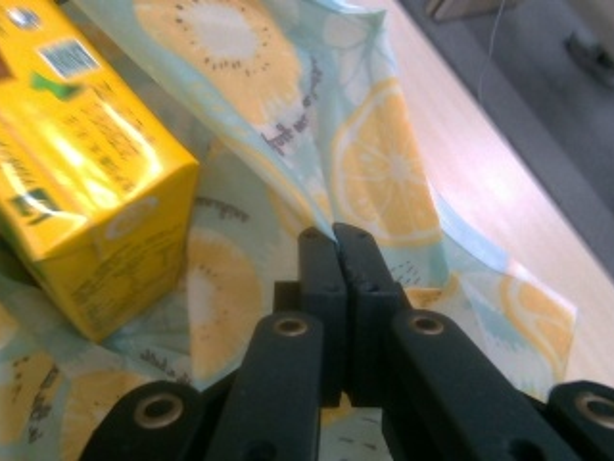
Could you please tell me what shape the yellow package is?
A rectangular box

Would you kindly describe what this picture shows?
A black two-fingered gripper is closed at a light blue, fruit-patterned sheet of material beside a yellow package on a pale wooden surface.

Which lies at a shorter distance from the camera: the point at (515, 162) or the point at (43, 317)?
the point at (43, 317)

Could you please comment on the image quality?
The image is somewhat soft and grainy, with bright glare on the yellow package.

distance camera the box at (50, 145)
about 8.9 cm

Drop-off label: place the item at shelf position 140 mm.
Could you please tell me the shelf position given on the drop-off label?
140 mm

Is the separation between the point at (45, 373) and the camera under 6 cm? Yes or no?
no

